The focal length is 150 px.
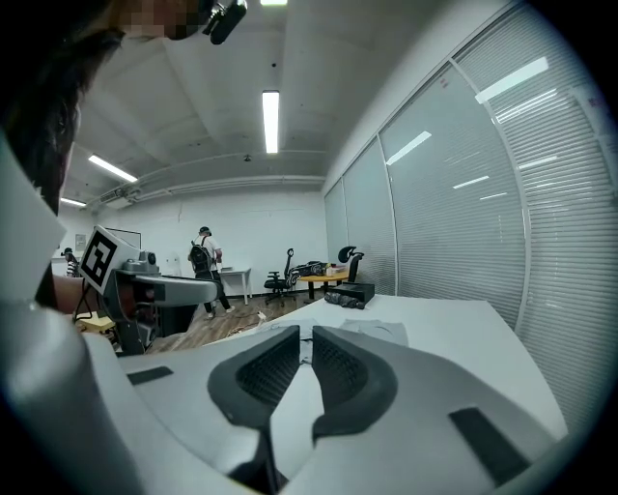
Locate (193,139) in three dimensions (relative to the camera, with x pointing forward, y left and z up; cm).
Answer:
(212.3, 241.7, 238.6)

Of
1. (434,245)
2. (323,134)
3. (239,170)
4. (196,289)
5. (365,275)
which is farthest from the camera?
(239,170)

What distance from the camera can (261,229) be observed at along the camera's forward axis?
10.732 ft

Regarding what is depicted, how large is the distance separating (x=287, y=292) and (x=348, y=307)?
283.3cm

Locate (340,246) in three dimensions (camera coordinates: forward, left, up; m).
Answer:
(2.724, -0.591, 0.142)

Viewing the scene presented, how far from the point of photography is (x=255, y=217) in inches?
127.71

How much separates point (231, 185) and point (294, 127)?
1.797 m

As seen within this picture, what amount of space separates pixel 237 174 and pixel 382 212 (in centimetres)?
332.9

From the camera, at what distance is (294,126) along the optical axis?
2.372 metres

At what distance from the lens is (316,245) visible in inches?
137.21

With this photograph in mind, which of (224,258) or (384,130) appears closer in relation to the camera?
(384,130)

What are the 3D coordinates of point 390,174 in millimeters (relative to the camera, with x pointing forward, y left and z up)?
(1274, -830, 806)

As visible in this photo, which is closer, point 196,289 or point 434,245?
point 196,289

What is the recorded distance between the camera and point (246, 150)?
114.03 inches

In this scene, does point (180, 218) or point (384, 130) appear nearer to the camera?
point (384, 130)

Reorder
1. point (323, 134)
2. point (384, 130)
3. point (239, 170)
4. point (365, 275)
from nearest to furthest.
point (384, 130) < point (365, 275) < point (323, 134) < point (239, 170)

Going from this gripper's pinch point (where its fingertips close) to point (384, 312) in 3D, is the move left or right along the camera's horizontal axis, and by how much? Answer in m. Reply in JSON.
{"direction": "right", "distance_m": 0.383}

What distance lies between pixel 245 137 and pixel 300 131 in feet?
3.899

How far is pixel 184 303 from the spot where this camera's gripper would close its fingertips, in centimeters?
13.2

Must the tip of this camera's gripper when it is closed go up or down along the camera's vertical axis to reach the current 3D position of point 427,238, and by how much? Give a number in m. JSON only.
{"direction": "up", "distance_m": 0.175}

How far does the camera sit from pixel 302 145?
2969 millimetres

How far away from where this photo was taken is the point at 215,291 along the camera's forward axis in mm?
155

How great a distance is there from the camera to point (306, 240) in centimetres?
345.0

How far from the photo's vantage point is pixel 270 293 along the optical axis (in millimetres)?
3315

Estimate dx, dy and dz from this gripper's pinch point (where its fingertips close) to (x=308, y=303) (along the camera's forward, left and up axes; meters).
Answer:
(1.127, -0.002, -0.376)

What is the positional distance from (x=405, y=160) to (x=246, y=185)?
2971mm

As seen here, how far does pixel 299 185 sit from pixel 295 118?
1.520m
